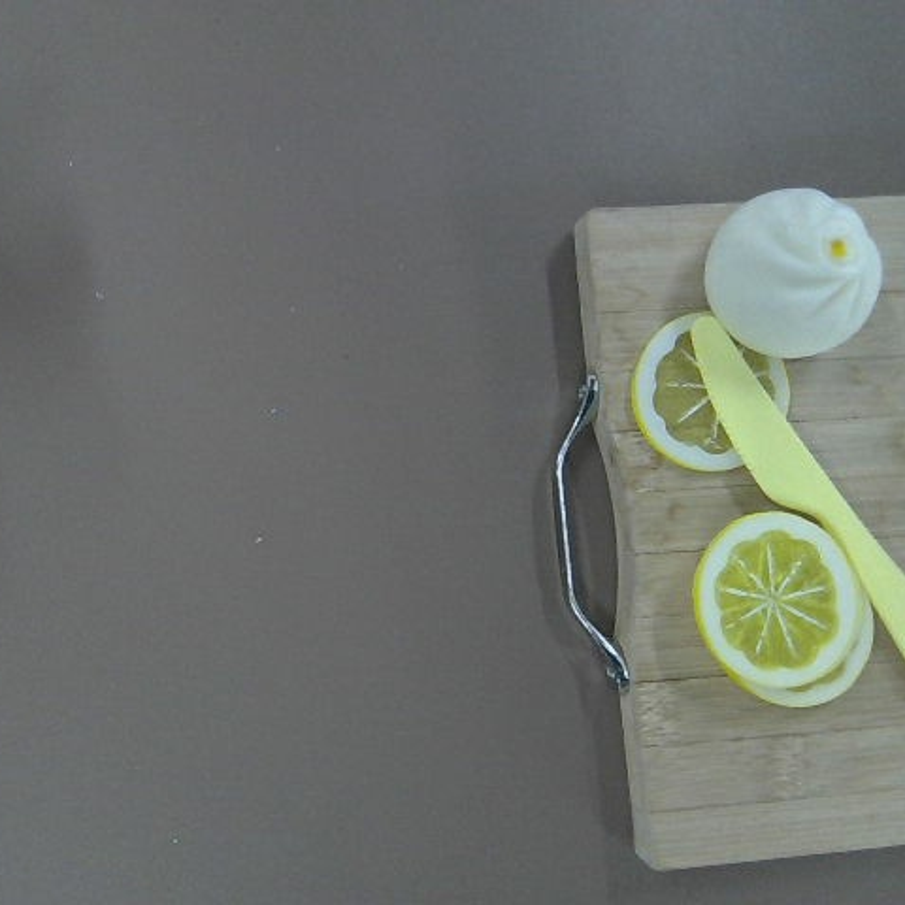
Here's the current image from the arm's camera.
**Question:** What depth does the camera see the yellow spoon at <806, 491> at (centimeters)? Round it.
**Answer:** That's 31 cm.

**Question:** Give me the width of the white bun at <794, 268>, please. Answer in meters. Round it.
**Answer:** Probably around 0.06 m.

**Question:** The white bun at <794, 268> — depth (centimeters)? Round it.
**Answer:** Estimated at 29 cm.

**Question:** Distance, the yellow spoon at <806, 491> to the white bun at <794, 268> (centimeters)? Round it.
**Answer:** They're about 8 cm apart.

